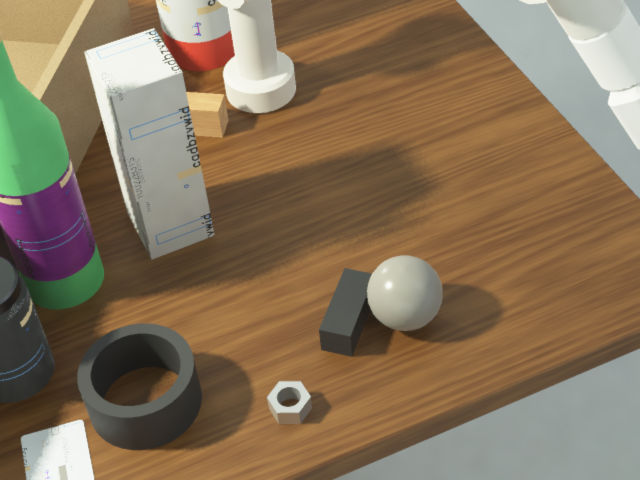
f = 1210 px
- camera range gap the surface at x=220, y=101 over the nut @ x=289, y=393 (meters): 0.227
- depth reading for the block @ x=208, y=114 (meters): 1.256
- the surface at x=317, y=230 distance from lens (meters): 1.174
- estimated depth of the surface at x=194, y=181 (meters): 1.119
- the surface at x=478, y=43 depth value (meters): 1.353
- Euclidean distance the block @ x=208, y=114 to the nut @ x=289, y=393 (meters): 0.355
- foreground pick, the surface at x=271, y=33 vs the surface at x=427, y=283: surface at x=427, y=283
